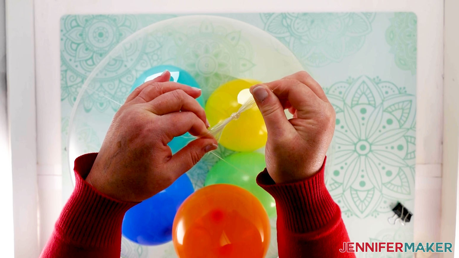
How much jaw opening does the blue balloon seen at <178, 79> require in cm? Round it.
12 centimetres
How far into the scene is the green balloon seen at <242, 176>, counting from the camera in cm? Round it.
63 centimetres
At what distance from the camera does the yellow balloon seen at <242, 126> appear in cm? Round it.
61 centimetres
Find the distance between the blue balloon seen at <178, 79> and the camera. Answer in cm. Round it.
62 centimetres
